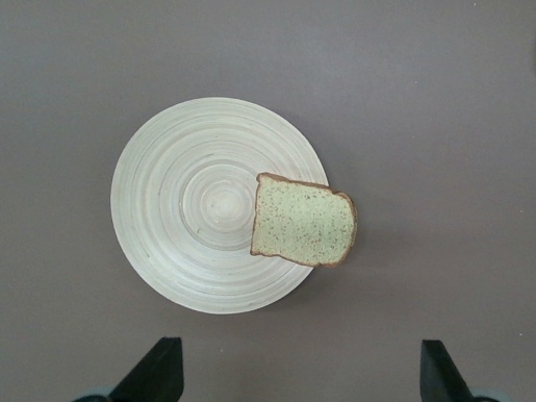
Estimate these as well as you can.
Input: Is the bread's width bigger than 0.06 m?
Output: yep
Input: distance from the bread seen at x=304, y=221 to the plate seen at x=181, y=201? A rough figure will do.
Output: about 0.18 m
